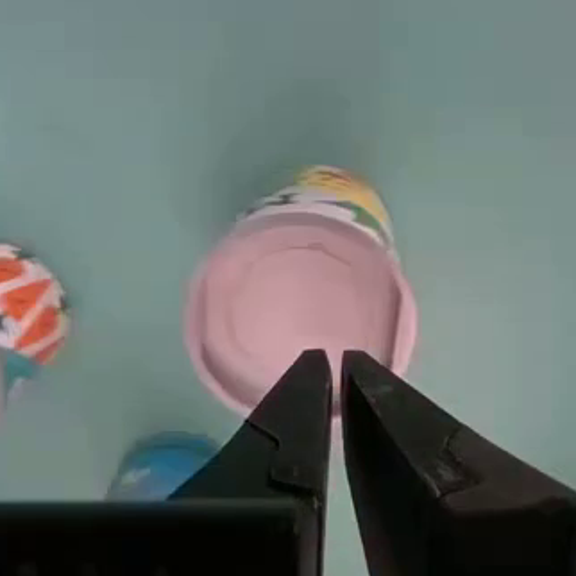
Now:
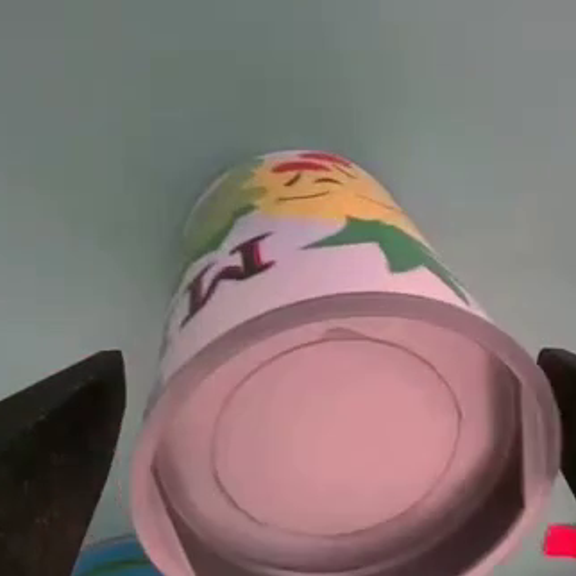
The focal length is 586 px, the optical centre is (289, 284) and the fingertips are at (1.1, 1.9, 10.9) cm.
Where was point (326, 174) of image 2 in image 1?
[345, 182]
